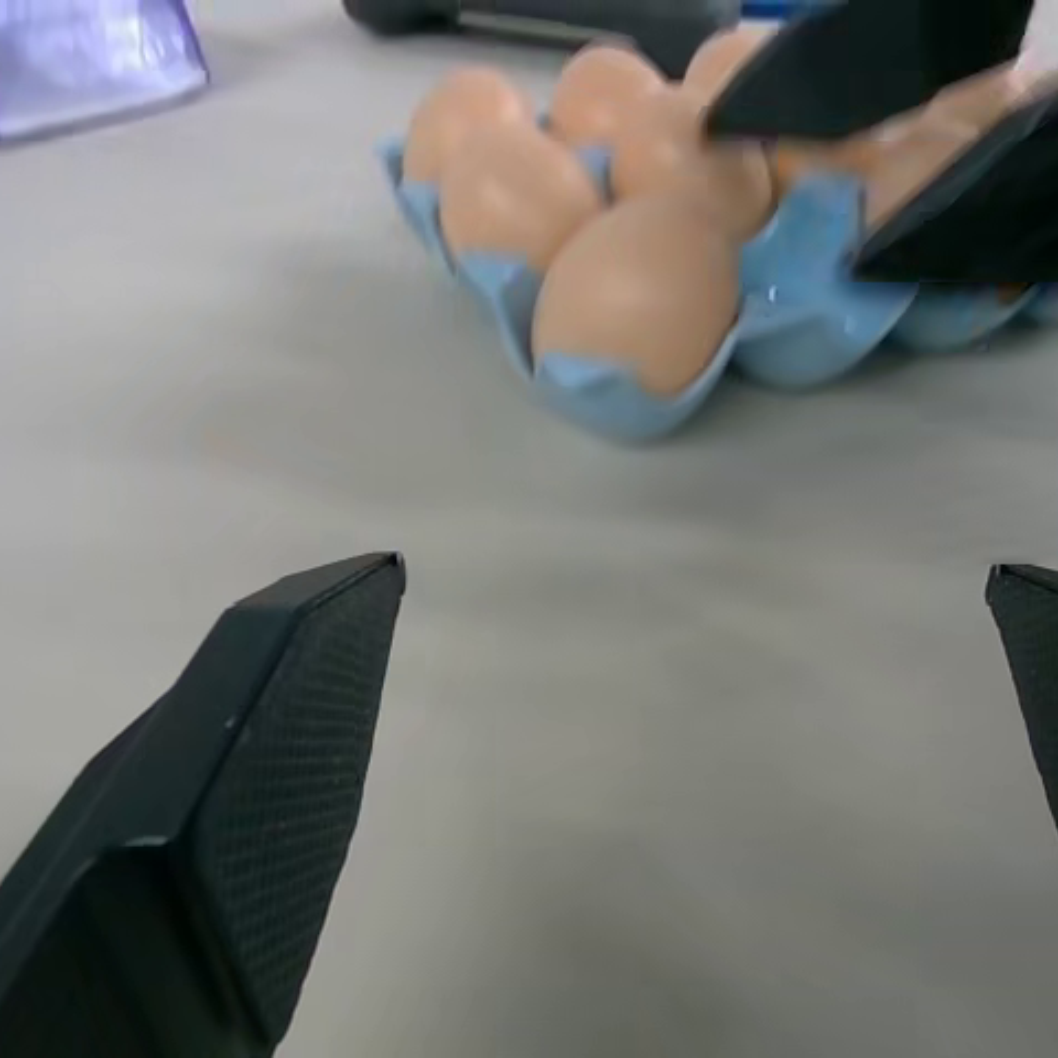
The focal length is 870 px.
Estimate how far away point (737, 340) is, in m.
0.190
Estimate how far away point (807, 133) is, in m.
0.191
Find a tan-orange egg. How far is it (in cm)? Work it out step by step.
Location: (640, 296)
Edges: (555, 263), (735, 313)
Size in pixels = √((735 − 555)² + (313 − 263)²) = 187 px
Physical size ≈ 4.1 cm
Depth = focal length × physical size / size in pixels = 870 × 4.1 / 187 = 19.1 cm
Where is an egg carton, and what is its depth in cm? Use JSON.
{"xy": [810, 325], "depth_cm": 18.6}
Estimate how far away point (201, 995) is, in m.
0.062
